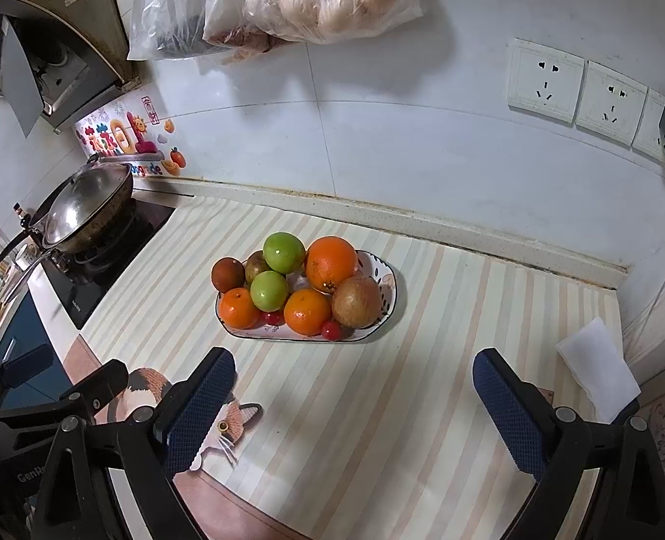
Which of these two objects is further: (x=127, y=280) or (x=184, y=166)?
(x=184, y=166)

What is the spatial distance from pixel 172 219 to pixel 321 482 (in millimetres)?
667

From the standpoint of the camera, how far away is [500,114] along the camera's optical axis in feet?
0.944

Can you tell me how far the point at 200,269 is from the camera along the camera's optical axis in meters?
0.545

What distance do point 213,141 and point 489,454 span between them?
2.335 ft

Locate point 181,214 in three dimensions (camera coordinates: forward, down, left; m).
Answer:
(0.682, -0.137, 0.384)

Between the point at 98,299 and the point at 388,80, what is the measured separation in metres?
0.732

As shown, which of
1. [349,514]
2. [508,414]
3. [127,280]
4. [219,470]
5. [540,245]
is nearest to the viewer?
[508,414]

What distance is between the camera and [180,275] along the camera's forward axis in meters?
0.544

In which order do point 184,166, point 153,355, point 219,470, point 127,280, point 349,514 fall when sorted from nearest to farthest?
point 349,514 → point 219,470 → point 153,355 → point 127,280 → point 184,166

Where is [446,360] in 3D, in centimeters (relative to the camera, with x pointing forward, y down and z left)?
(35.8, 11.9, -14.6)

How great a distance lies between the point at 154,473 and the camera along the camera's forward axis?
50 mm

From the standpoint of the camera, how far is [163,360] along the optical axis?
42.5 cm

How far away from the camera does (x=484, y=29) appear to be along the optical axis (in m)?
0.216

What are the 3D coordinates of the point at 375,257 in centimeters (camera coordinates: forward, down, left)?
(45.1, -1.9, -6.5)

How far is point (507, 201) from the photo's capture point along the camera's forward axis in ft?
1.234

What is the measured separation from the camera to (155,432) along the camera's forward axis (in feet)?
0.217

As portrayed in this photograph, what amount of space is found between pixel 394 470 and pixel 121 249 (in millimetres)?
748

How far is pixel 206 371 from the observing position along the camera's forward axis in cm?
9.5

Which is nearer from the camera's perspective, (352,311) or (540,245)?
(352,311)

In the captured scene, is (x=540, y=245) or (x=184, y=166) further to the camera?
(x=184, y=166)

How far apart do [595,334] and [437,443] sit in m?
0.280

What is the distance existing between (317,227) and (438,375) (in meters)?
0.343
